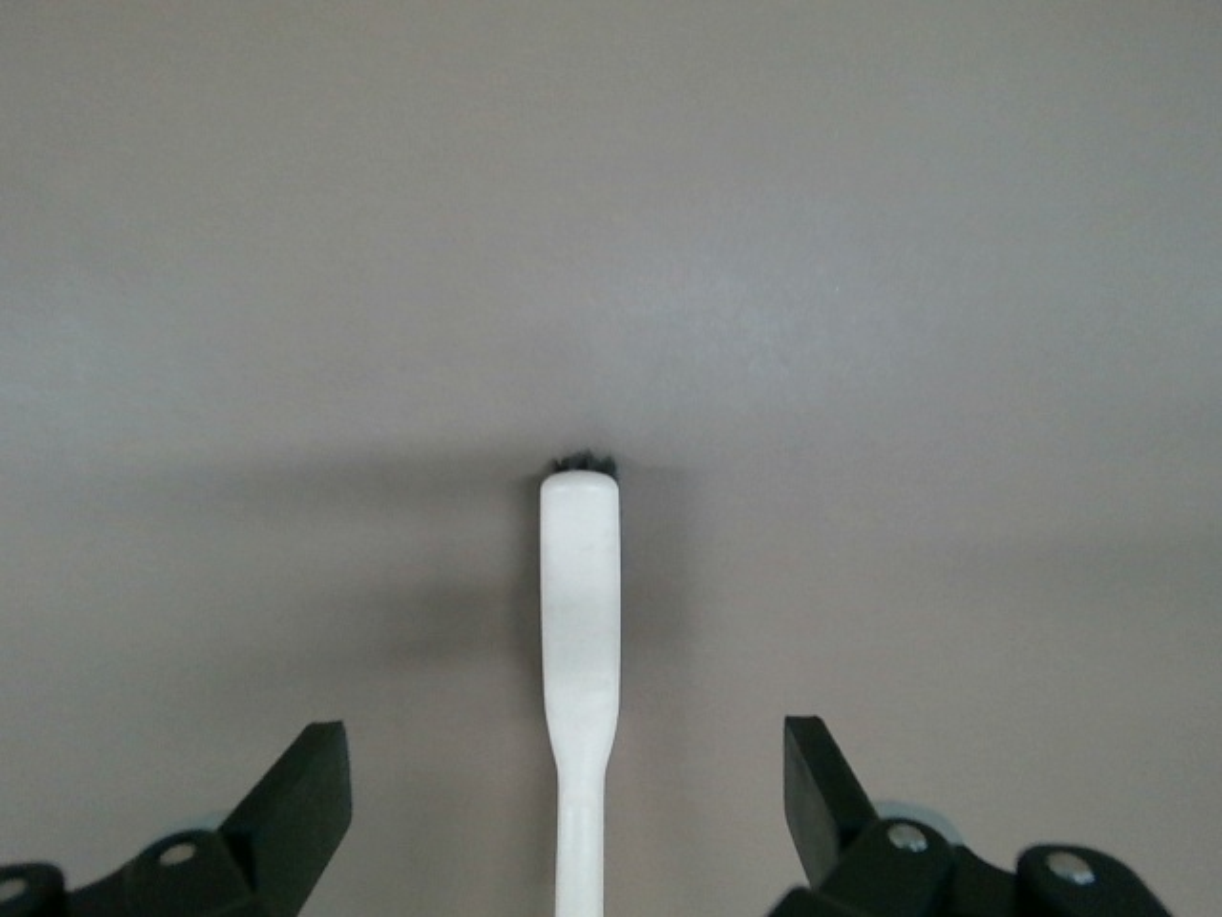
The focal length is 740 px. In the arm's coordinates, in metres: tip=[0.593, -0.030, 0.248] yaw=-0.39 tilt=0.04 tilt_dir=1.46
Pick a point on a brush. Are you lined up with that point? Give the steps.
Brush: pixel (579, 495)
Where the gripper would land: (594, 548)
Error right in the picture ≈ -0.007 m
Error up in the picture ≈ 0.026 m
Picture right, in the arm's axes = (cos(yaw), sin(yaw)) = (cos(-0.39), sin(-0.39)) = (0.925, -0.380)
Picture up, in the arm's axes = (-sin(yaw), cos(yaw)) = (0.380, 0.925)
Move = error right × picture right + error up × picture up = -0.007 × (0.925, -0.380) + 0.026 × (0.380, 0.925) = (0.003, 0.027) m
Target = tip + move = (0.593, -0.030) + (0.003, 0.027) = (0.596, -0.003) m
Distance to move = √(0.003² + 0.027²) = 0.027 m
Lined up (within 0.02 m)? 0.027 ≥ 0.02, so no
